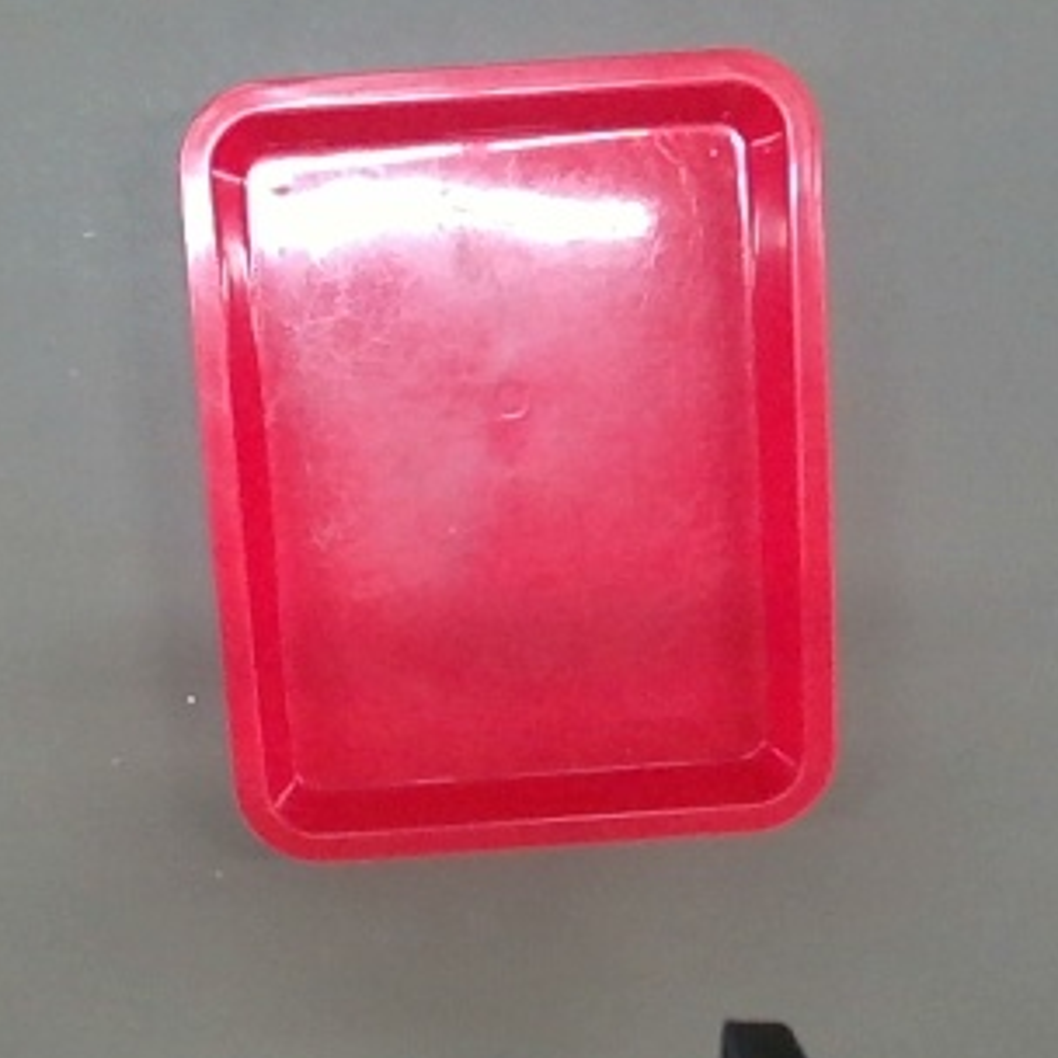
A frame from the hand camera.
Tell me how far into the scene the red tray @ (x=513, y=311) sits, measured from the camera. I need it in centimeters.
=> 58.7 cm
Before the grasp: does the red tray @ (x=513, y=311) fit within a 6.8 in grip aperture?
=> No
